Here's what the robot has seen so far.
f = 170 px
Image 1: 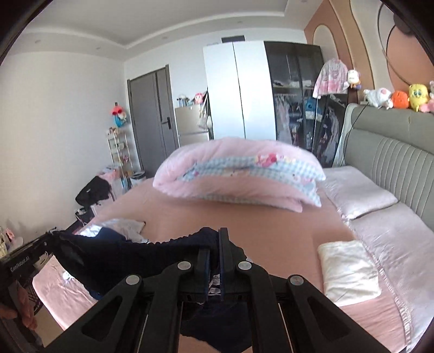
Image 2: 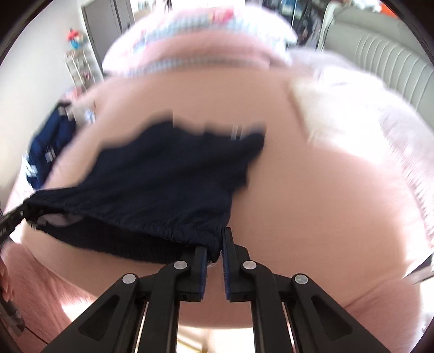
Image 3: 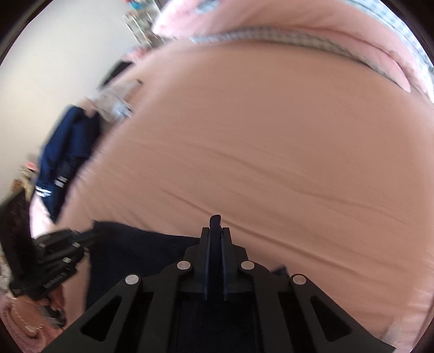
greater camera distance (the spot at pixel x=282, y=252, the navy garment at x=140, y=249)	the navy garment at x=140, y=249
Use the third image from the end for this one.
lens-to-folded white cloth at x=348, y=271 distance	0.352 m
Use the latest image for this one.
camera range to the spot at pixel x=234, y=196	0.143 m
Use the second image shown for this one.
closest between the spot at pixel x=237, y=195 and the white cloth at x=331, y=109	the spot at pixel x=237, y=195
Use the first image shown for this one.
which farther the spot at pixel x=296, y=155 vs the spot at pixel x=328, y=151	the spot at pixel x=328, y=151
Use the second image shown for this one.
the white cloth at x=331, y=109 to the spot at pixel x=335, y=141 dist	0.105 m
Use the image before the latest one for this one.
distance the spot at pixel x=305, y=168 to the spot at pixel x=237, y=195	0.128 m
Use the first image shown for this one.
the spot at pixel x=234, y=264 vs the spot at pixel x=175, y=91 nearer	the spot at pixel x=234, y=264
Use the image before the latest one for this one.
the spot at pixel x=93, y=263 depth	0.195 m
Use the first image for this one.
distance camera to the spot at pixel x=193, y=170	0.918 m
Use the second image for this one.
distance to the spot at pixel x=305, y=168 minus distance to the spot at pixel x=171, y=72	-0.379 m
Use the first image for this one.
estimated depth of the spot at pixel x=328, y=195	0.869 m
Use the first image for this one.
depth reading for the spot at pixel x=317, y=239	0.575 m
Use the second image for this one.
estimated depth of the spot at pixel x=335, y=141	0.264 m
